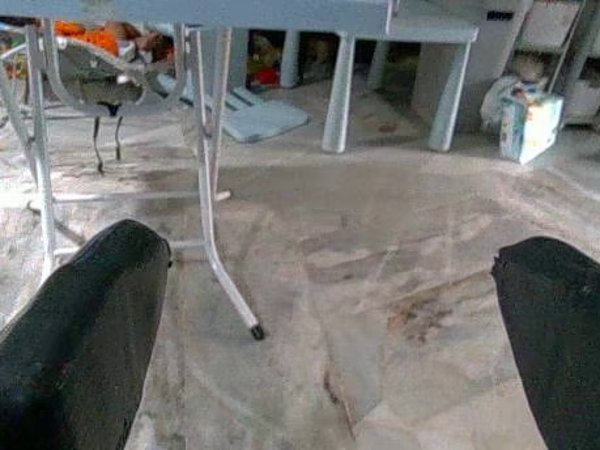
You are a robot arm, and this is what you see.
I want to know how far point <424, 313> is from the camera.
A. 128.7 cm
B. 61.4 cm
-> A
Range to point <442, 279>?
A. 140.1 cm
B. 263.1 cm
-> A
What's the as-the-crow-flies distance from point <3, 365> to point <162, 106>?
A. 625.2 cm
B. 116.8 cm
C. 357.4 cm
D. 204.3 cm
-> B
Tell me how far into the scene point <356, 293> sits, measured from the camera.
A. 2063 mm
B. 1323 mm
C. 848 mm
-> B
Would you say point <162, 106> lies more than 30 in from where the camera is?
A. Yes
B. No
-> A
